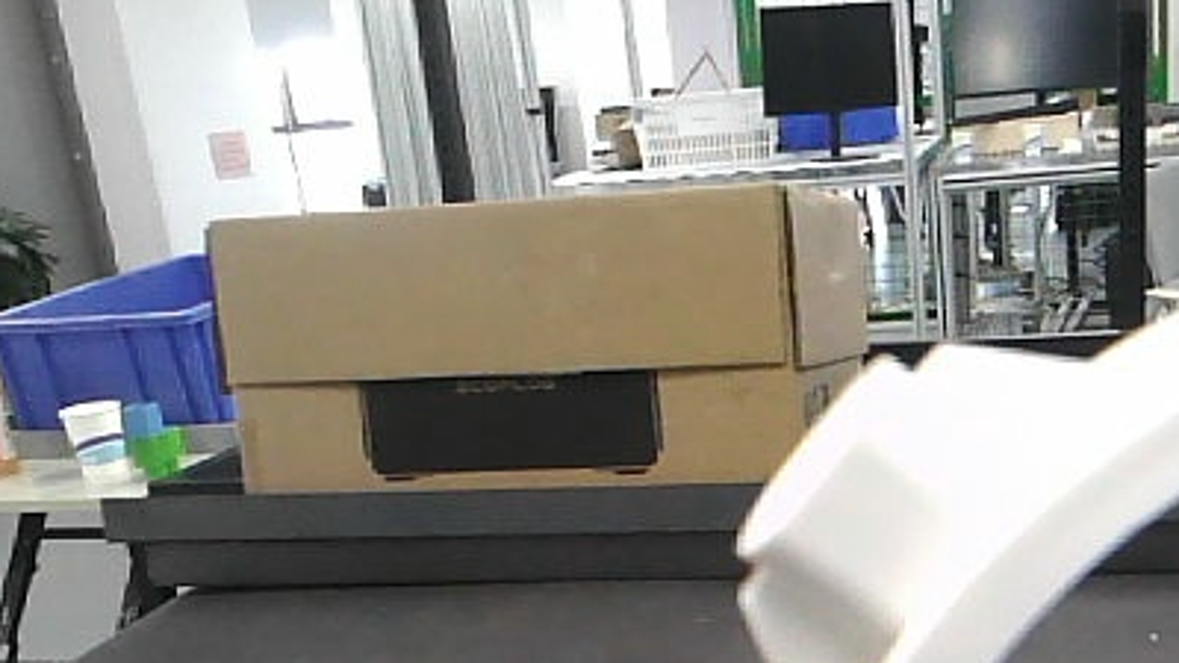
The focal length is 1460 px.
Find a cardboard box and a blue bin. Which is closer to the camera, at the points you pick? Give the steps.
Cardboard box: pixel (638, 337), depth ~ 105.0 cm
Blue bin: pixel (125, 337), depth ~ 171.9 cm
Compare the depths: 105.0 < 171.9
Closer: cardboard box
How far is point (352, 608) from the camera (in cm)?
109.9
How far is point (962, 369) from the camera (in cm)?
9.6
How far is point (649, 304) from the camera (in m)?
1.042
